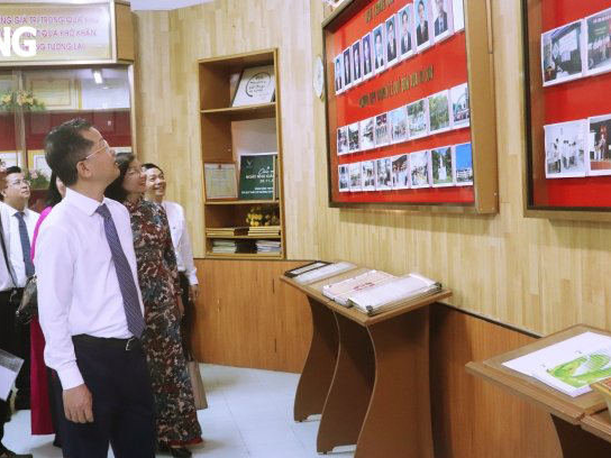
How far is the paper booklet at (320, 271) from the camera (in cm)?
378.3
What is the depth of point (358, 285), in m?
3.162
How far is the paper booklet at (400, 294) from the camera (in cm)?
276.6
